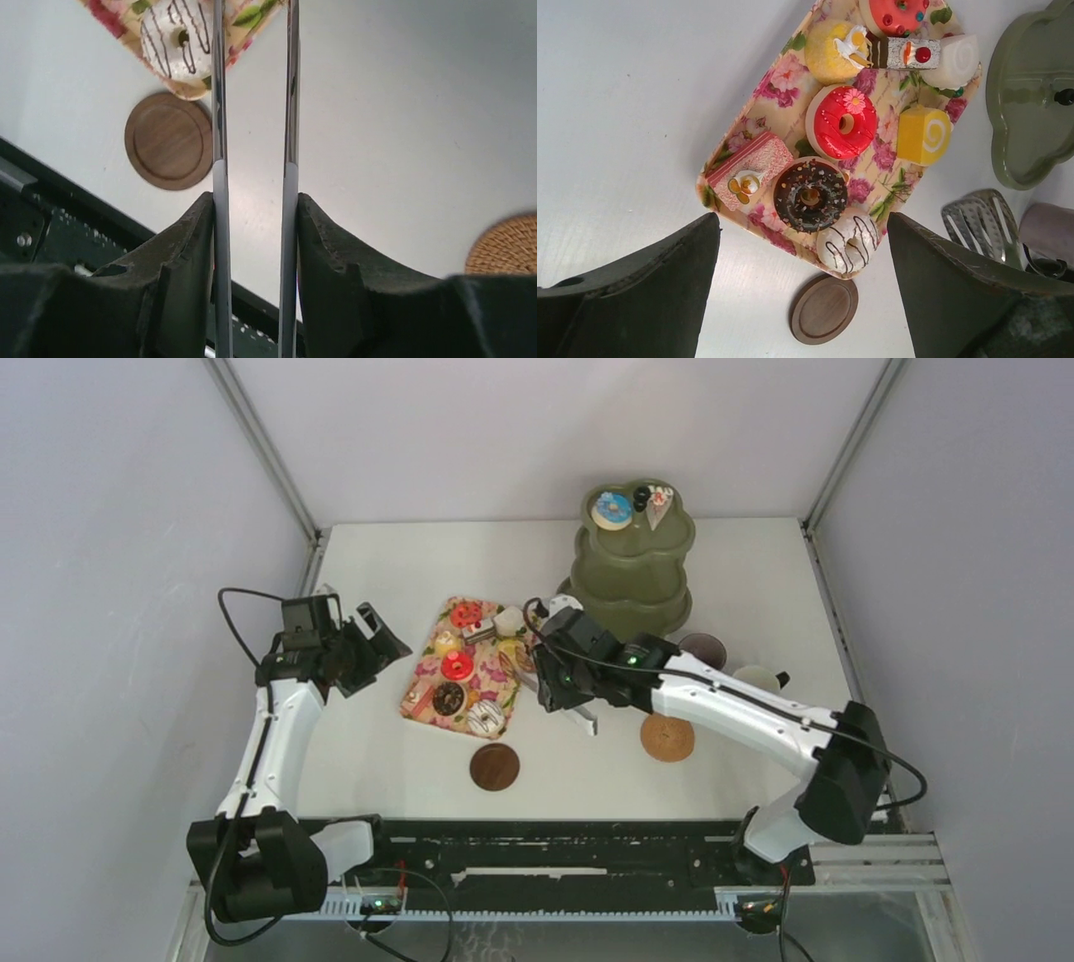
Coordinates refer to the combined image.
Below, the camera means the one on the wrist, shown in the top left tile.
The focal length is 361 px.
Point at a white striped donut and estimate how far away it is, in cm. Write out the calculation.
Location: (176, 29)
Edges: (140, 38), (212, 38)
Size in the image = 212 - 140 = 72 px
Actual size ≈ 5.8 cm
Distance = focal length · actual size / size in the image = 361 · 5.8 / 72 = 29.1 cm
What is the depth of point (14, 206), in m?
0.37
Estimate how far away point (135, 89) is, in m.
0.33
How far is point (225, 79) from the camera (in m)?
0.30
